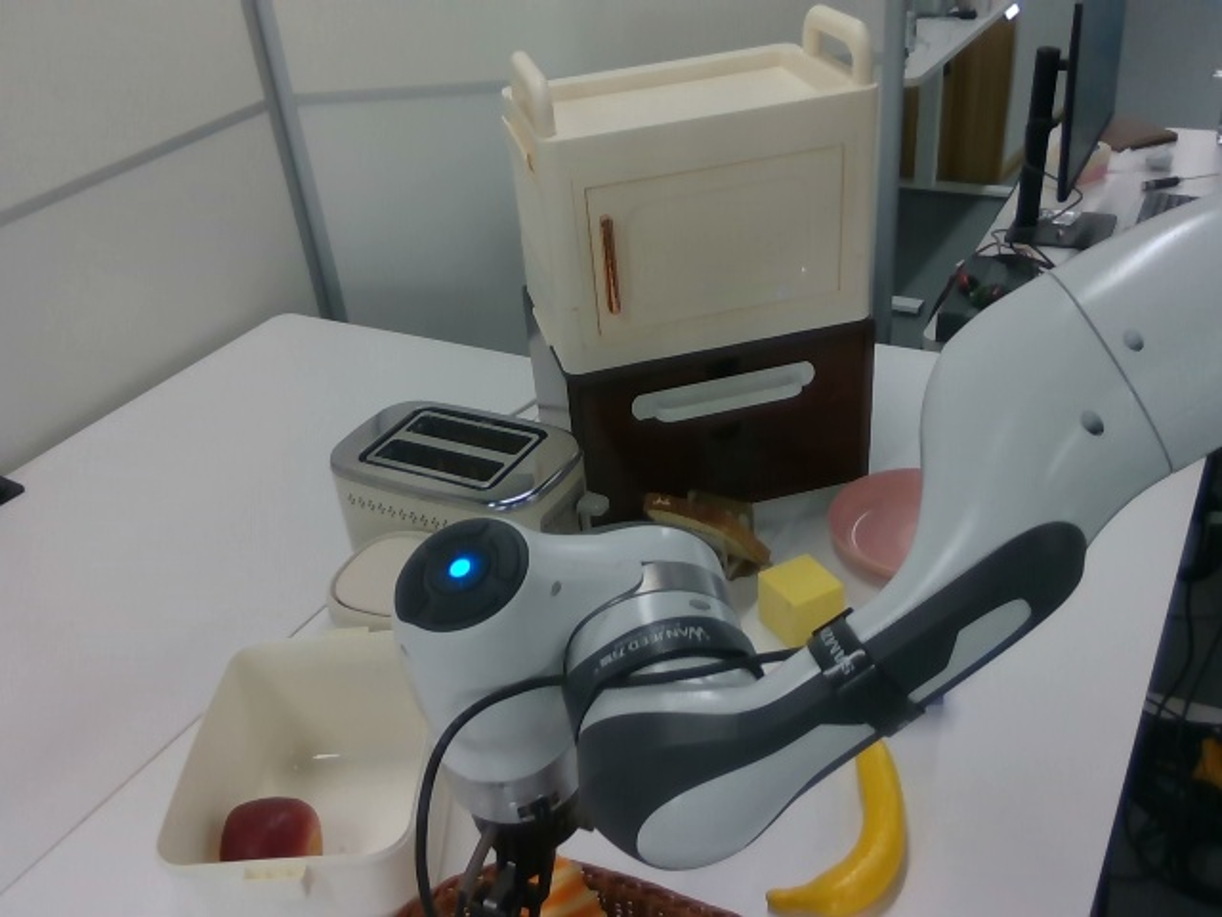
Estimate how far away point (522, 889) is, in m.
0.74
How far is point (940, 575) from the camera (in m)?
0.50
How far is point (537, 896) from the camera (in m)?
0.73
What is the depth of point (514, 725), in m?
0.59
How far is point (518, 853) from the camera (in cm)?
69.9
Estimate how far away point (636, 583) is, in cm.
58.0
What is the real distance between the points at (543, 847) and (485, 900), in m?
0.05
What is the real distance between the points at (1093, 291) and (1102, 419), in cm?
5.7
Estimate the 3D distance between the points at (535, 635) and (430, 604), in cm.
5.3
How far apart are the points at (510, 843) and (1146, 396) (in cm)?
43.2
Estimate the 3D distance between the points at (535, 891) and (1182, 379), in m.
0.49
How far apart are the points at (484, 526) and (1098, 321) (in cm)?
29.8
